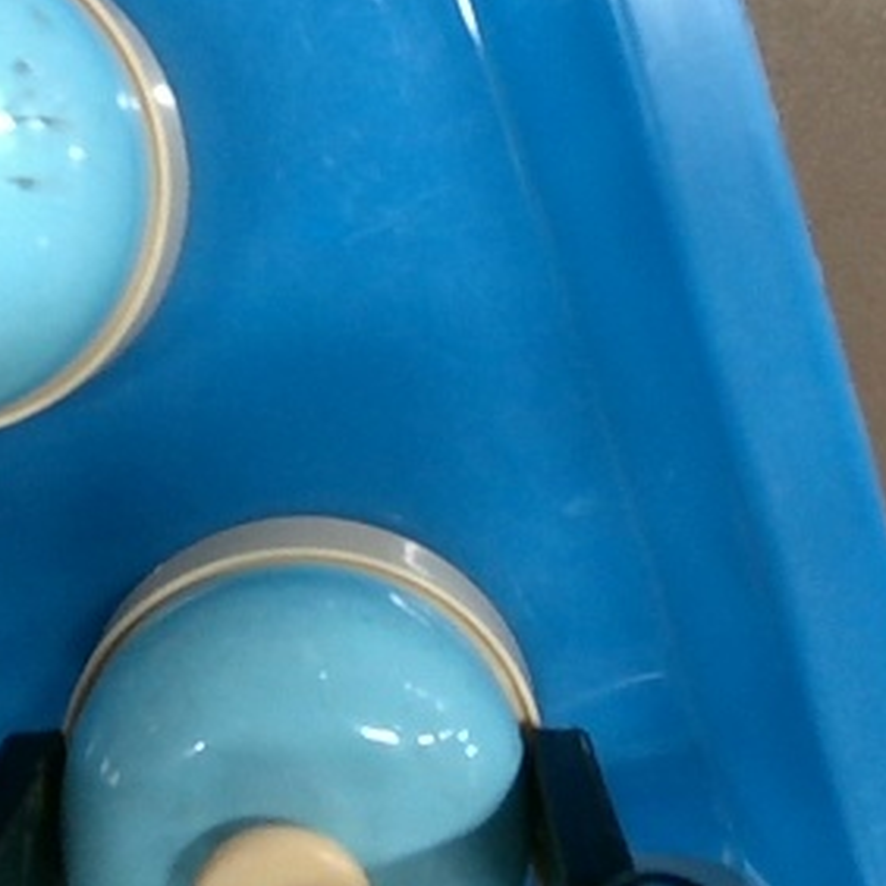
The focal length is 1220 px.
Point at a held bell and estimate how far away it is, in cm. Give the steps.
Pixel: (290, 793)
Opposite edges: (68, 779), (526, 800)
Span in the image = √((526 - 68)² + (800 - 779)²) = 458 px
True span ≈ 5.3 cm
Distance from the camera = focal length · true span / span in the image = 1220 · 5.3 / 458 = 14.1 cm
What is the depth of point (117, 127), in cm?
13.4
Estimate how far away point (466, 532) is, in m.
0.165
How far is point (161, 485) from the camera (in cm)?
16.6
